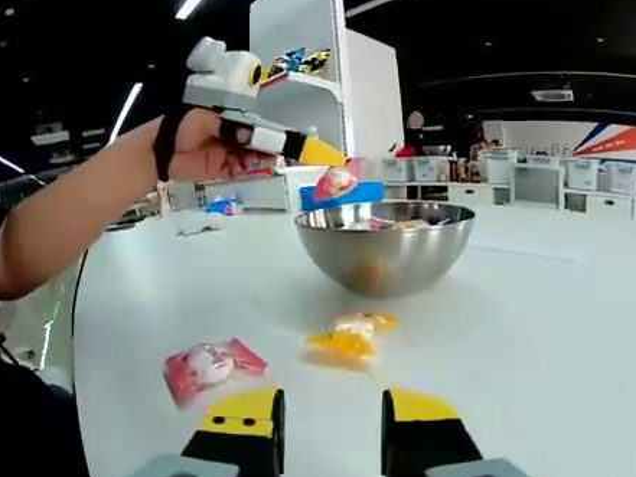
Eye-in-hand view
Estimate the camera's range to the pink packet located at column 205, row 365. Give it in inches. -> About 7.6in.
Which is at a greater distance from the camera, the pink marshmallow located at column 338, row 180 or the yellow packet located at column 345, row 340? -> The pink marshmallow lies farther out.
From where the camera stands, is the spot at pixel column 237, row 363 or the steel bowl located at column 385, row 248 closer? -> The spot at pixel column 237, row 363 is the nearer one.
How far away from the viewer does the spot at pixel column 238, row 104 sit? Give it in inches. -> Somewhere near 11.3in.
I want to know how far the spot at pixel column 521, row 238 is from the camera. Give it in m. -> Its depth is about 0.505m.
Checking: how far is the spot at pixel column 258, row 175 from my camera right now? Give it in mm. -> 1145mm.
